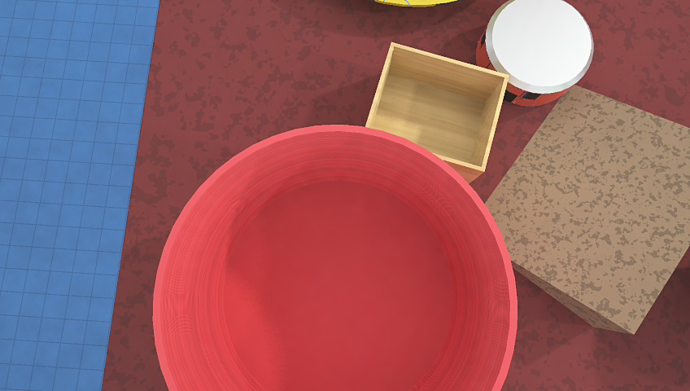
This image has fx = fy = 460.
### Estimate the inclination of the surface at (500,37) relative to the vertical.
about 90 degrees

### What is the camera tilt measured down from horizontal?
about 80 degrees

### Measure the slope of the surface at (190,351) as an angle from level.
about 87 degrees

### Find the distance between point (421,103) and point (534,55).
about 9.2 centimetres

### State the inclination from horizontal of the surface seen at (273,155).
about 88 degrees

